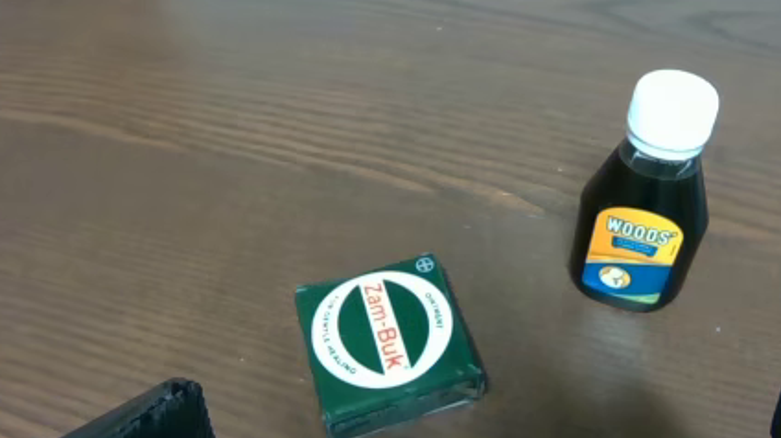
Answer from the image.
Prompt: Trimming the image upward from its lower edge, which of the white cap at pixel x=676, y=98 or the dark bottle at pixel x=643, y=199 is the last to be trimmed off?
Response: the white cap

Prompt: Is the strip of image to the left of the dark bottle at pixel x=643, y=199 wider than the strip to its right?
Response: yes

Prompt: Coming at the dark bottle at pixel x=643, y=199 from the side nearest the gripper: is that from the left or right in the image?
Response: left

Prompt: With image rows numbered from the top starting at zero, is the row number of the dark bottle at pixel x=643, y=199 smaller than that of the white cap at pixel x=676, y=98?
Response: no

